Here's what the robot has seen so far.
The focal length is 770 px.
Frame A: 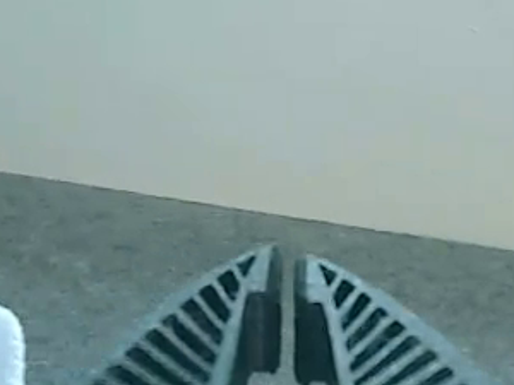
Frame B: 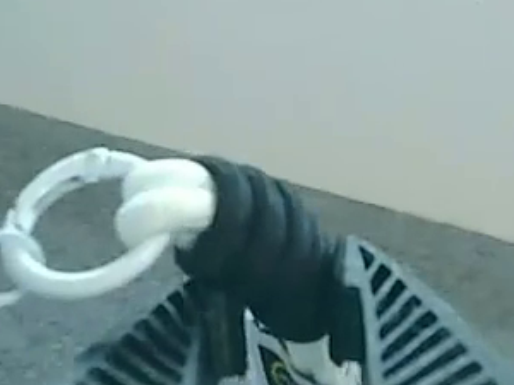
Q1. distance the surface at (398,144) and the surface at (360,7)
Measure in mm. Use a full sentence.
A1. Measured point to point, the surface at (398,144) and the surface at (360,7) are 98 millimeters apart.

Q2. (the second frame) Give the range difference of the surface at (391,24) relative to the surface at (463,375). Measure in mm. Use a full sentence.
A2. The depth of the surface at (391,24) minus the depth of the surface at (463,375) comes out to 366 millimeters.

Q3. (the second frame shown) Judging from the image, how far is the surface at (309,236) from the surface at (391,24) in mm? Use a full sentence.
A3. Between the surface at (309,236) and the surface at (391,24), the distance is 363 millimeters.

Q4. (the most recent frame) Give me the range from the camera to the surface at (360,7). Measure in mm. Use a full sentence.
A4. The surface at (360,7) has a depth from the camera of 458 millimeters.

